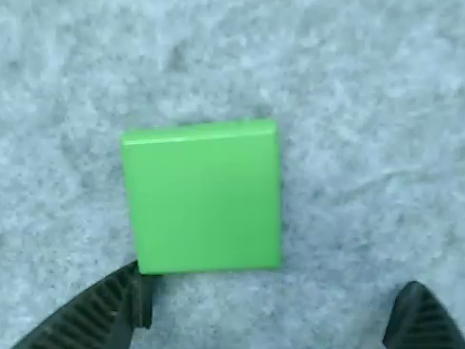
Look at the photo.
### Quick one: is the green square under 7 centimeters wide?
yep

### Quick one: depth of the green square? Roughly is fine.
10 centimeters

